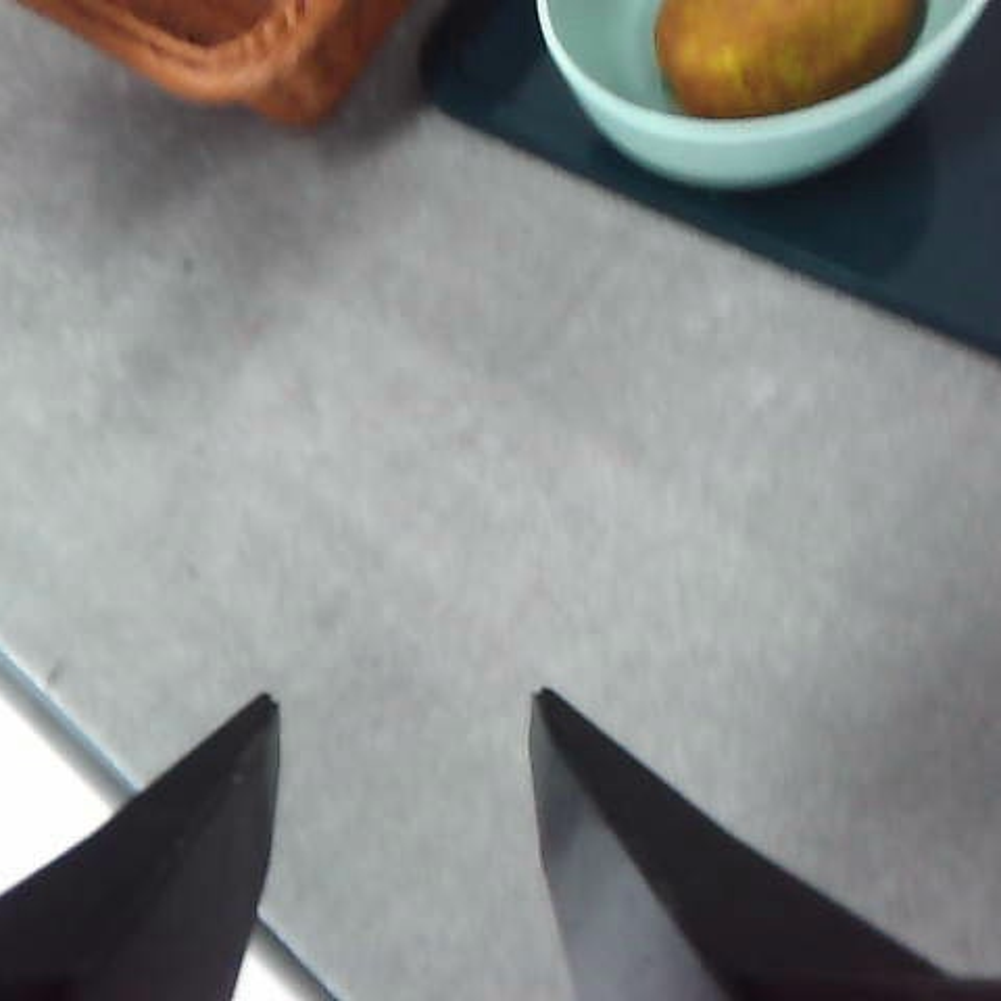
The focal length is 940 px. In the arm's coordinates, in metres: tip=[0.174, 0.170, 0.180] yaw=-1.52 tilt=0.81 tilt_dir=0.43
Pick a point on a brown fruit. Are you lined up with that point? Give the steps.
Brown fruit: pixel (785, 46)
Going straight down, the gripper lands at: (604, 799)
Offset right in the image ≈ 0.071 m
Offset up in the image ≈ 0.197 m
Image right, in the arm's axes = (cos(yaw), sin(yaw)) = (cos(-1.52), sin(-1.52)) = (0.051, -0.999)
Image up, in the arm's axes = (-sin(yaw), cos(yaw)) = (0.999, 0.051)
Move = offset right × image right + offset up × image up = 0.071 × (0.051, -0.999) + 0.197 × (0.999, 0.051) = (0.200, -0.061) m
Goal = tip + move = (0.174, 0.170) + (0.200, -0.061) = (0.374, 0.109) m
Distance to move = √(0.200² + (-0.061)²) = 0.209 m
Lined up (within 0.02 m)? 0.209 ≥ 0.02, so no
